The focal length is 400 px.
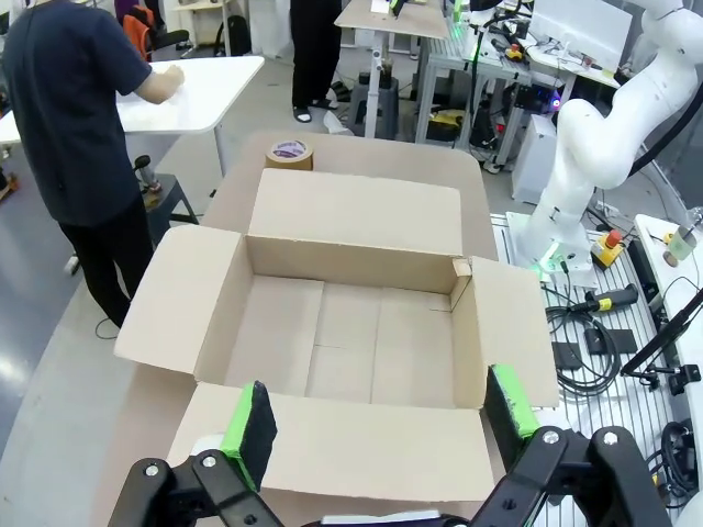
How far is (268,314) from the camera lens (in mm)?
633

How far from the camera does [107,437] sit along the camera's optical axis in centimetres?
124.4

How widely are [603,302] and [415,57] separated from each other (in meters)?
3.819

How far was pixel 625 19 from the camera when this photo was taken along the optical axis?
1379mm

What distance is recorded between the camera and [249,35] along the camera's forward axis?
3560mm

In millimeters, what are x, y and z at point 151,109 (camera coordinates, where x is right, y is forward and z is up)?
(-648, 1109, 519)

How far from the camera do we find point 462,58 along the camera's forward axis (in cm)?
192.8

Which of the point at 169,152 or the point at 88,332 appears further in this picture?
the point at 169,152

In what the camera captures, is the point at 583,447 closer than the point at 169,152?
Yes

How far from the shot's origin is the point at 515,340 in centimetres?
50.9

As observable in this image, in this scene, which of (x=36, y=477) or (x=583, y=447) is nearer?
(x=583, y=447)

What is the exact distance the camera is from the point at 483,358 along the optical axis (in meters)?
0.482

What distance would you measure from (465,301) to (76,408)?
5.186ft

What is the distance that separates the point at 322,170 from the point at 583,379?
0.748 meters

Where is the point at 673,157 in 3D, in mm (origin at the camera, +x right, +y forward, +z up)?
(2982, 2676, 1024)

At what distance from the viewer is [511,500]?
0.072 m

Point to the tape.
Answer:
(290,153)

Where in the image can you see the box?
[378,411]

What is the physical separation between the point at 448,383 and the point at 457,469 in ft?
0.675
